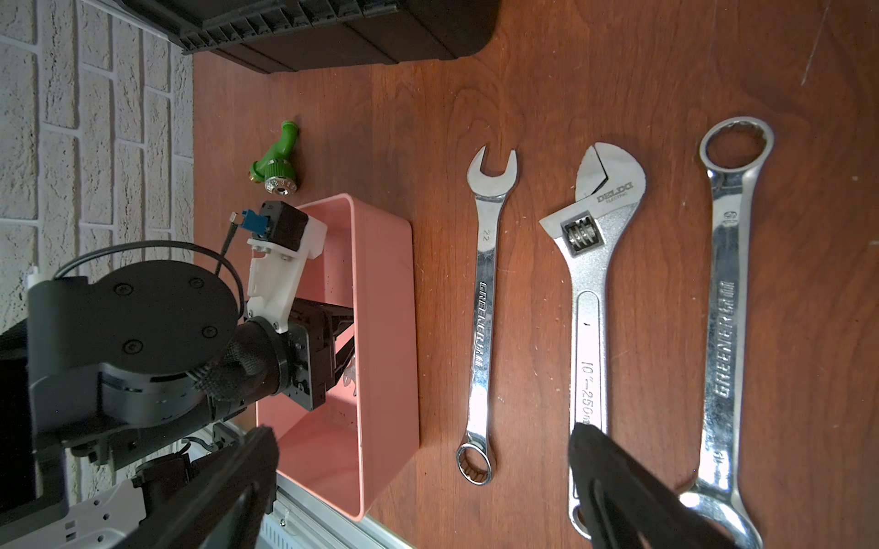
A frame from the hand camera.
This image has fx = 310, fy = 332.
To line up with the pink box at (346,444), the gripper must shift left.
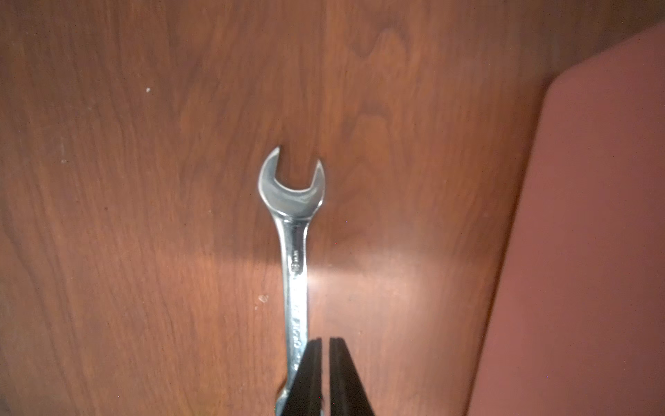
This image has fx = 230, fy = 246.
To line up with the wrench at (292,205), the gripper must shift left.
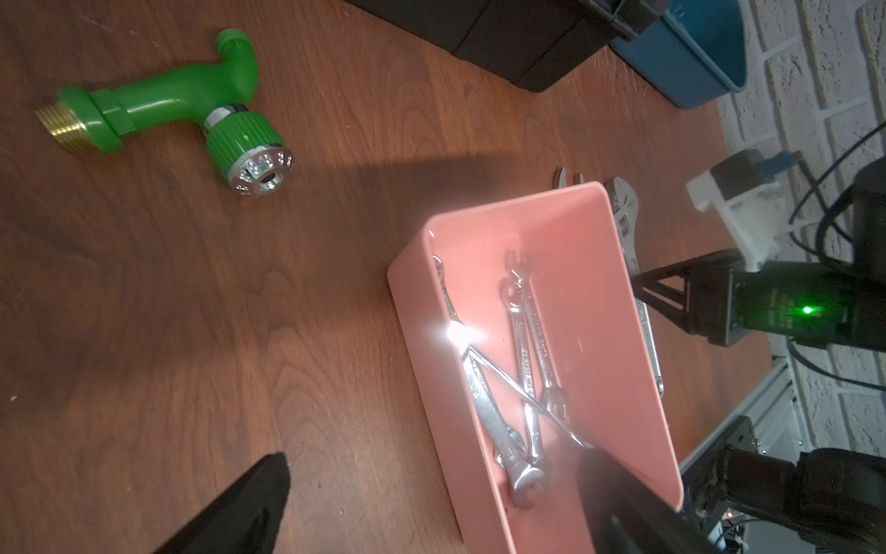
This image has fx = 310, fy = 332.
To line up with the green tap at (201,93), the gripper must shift left.
